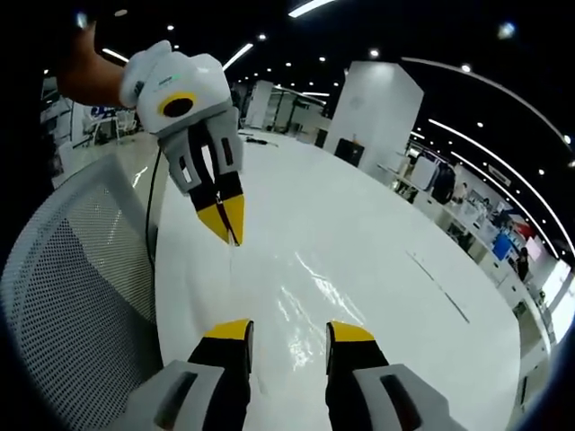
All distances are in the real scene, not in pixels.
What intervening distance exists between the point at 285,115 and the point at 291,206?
5.53 meters

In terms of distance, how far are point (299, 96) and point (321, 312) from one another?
585.6 centimetres

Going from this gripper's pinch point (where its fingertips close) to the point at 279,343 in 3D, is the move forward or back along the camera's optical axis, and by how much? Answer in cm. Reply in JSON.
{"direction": "forward", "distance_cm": 6.9}

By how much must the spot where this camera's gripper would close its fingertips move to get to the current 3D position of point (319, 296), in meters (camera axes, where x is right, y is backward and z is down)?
(0.036, -0.145, 0.048)

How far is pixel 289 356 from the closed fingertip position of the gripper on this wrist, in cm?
11.0

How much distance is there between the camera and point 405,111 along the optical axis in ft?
6.71

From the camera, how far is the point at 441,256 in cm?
53.6

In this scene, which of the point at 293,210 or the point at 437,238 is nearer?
the point at 293,210

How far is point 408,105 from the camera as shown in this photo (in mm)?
1981

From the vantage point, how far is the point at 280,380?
15.7 centimetres

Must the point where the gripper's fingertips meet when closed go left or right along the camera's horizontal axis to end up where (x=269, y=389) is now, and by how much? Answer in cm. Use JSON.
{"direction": "left", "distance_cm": 3.0}

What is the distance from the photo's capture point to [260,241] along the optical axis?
1.123 feet

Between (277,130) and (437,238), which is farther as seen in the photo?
(277,130)

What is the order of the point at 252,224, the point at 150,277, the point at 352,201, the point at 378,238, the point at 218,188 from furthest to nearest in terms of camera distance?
the point at 352,201, the point at 378,238, the point at 252,224, the point at 150,277, the point at 218,188

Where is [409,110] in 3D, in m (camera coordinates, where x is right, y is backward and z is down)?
(1.859, -2.046, -1.808)

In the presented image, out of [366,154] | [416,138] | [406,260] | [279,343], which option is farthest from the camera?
[416,138]

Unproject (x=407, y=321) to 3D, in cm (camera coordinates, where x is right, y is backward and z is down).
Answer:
(21.6, -26.4, 16.7)

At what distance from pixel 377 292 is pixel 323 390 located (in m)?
0.21

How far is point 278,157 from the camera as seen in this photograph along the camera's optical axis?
0.88 metres

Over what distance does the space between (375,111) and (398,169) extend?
86.1 centimetres

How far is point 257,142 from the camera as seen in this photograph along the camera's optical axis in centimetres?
106.6

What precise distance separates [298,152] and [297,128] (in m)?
4.60

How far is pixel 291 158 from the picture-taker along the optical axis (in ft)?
3.07

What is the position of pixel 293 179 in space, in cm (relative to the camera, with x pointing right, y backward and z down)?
(1.9, -66.4, -17.7)

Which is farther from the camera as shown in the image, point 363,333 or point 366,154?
point 366,154

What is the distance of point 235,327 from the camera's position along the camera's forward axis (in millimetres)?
88

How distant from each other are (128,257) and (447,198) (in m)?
2.60
